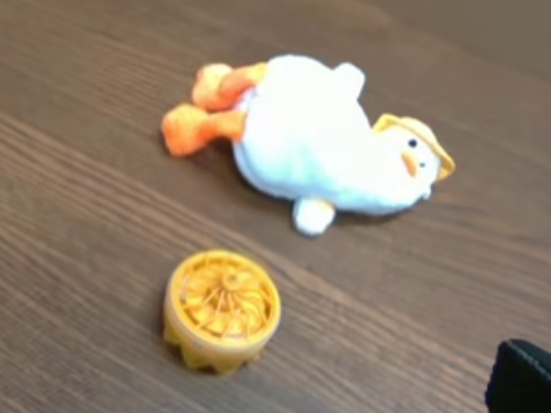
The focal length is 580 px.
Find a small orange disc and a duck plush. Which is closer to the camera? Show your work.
Small orange disc: at (221, 309), depth ≈ 24.6 cm
Duck plush: at (327, 154), depth ≈ 30.8 cm
Compare the depths: 24.6 < 30.8
Answer: small orange disc
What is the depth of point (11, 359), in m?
0.23
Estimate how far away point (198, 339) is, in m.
0.24
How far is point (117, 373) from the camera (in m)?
0.24
